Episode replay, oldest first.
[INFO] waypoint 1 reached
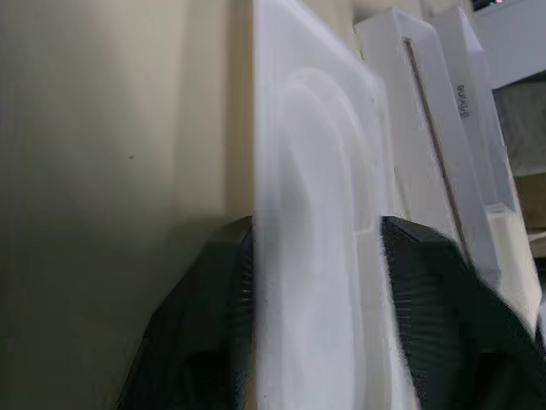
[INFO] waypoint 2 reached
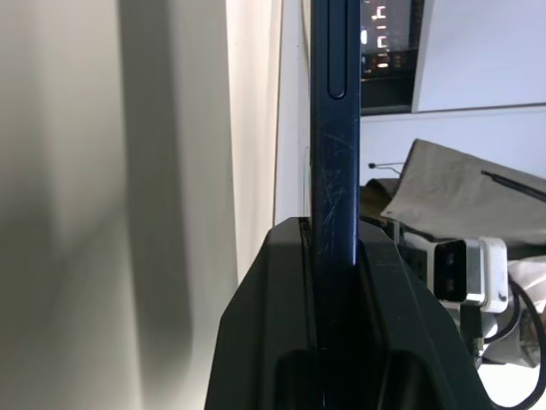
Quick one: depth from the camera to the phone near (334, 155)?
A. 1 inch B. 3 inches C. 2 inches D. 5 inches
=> B
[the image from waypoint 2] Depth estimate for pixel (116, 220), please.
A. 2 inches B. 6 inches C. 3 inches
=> C
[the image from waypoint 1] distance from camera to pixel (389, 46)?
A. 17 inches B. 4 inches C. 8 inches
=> C
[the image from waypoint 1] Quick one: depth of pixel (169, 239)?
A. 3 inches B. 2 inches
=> A
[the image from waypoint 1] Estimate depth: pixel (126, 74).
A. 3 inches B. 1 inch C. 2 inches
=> A
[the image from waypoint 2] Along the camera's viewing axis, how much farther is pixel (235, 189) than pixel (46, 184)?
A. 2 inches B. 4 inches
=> B
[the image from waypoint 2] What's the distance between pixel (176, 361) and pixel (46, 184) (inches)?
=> 2 inches
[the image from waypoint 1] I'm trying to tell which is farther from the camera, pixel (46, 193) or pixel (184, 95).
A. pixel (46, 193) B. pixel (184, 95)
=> B
